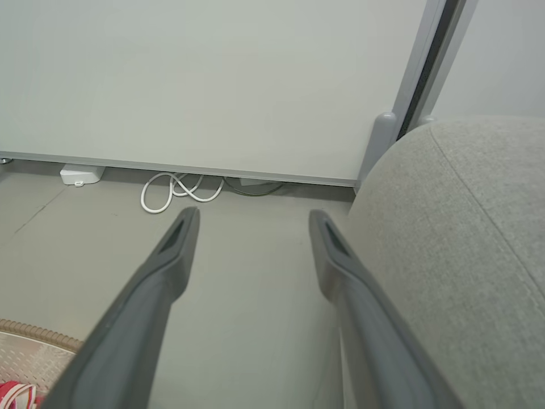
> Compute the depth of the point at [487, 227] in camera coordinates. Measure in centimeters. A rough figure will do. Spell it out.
seventeen centimetres
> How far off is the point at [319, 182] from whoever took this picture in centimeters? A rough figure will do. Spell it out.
sixty-six centimetres
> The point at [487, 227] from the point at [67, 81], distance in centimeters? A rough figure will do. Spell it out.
seventy-one centimetres
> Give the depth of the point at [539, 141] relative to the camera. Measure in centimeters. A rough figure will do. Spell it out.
twenty-one centimetres
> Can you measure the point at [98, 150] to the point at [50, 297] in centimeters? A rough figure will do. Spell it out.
thirty-five centimetres
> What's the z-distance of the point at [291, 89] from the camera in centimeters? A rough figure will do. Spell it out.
fifty-two centimetres
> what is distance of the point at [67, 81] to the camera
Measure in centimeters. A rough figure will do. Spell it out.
fifty-three centimetres
